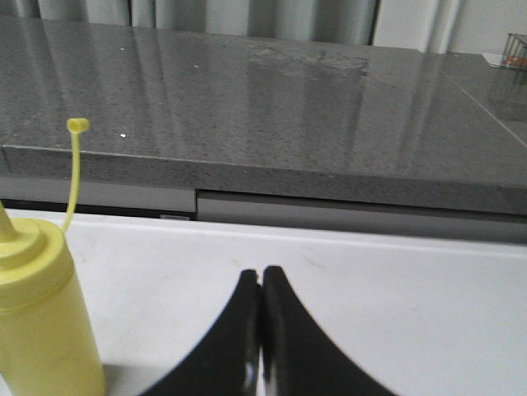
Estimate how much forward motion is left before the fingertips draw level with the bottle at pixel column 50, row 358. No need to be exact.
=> About 11 cm along the axis.
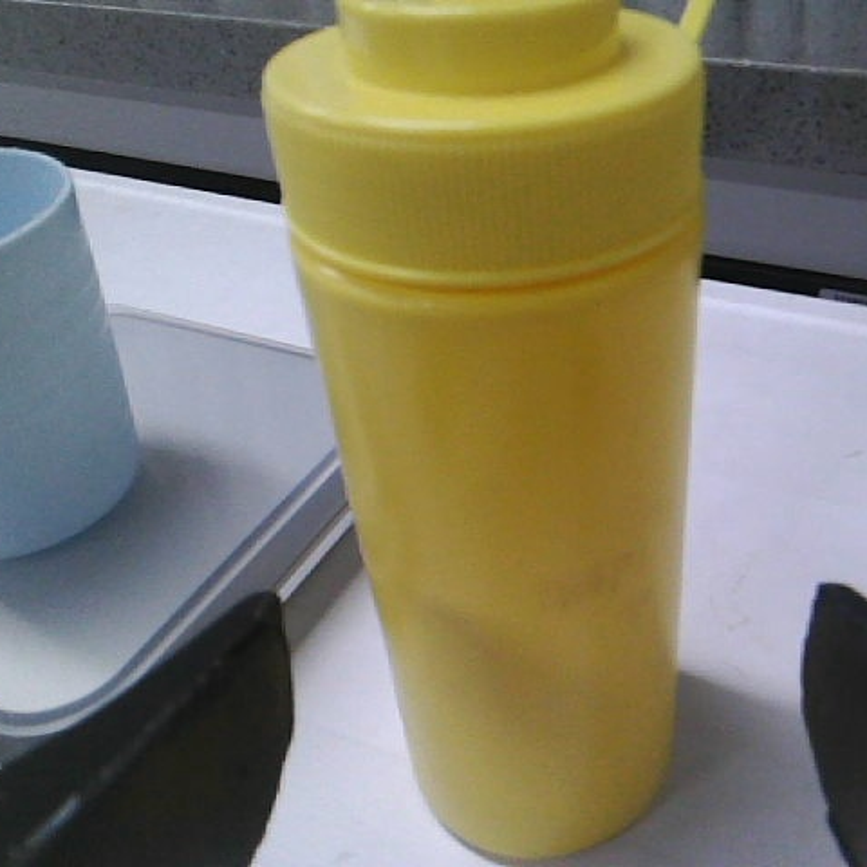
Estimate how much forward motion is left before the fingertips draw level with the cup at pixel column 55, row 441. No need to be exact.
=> About 10 cm along the axis.
